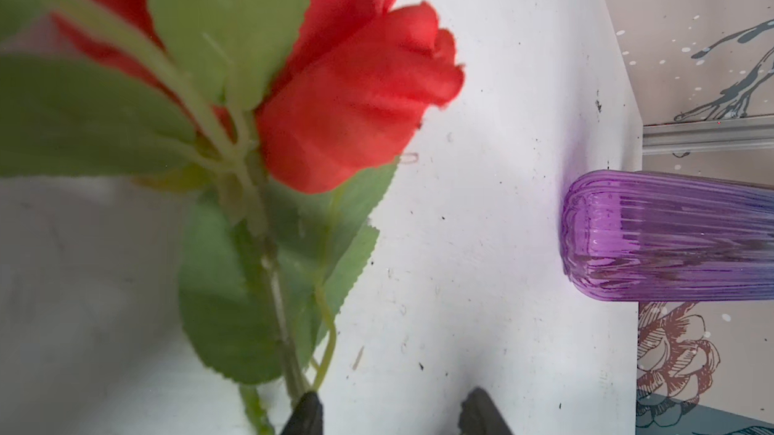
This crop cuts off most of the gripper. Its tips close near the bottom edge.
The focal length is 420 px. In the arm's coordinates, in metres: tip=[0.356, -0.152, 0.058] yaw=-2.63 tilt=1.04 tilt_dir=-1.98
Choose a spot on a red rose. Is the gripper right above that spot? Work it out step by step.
Red rose: pixel (372, 66)
Where the gripper would land: (261, 366)
Error right in the image ≈ -0.018 m, after correcting for the viewing angle (in raw pixels, the point is right of the landing spot)
Error up in the image ≈ 0.068 m
Image right, in the arm's axes = (cos(yaw), sin(yaw)) = (cos(-2.63), sin(-2.63)) = (-0.872, -0.490)
Image up, in the arm's axes = (-sin(yaw), cos(yaw)) = (0.490, -0.872)
Move = error right × image right + error up × image up = -0.018 × (-0.872, -0.490) + 0.068 × (0.490, -0.872) = (0.049, -0.050) m
Goal = tip + move = (0.356, -0.152) + (0.049, -0.050) = (0.405, -0.202) m
Length of the move = √(0.049² + (-0.050)²) = 0.070 m
Lined up (within 0.02 m)? 0.070 ≥ 0.02, so no
